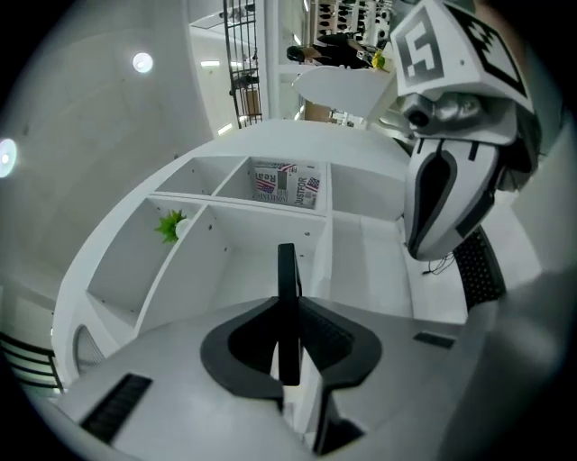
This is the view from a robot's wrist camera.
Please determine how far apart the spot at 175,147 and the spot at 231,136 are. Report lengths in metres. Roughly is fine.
I'd say 3.67 metres.
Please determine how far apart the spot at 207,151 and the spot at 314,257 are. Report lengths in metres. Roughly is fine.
I'd say 1.41 metres.
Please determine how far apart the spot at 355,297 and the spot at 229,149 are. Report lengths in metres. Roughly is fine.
I'd say 1.38 metres.
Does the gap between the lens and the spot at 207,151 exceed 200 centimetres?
No
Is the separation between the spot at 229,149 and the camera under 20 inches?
No
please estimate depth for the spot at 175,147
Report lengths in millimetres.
3150 millimetres, roughly.
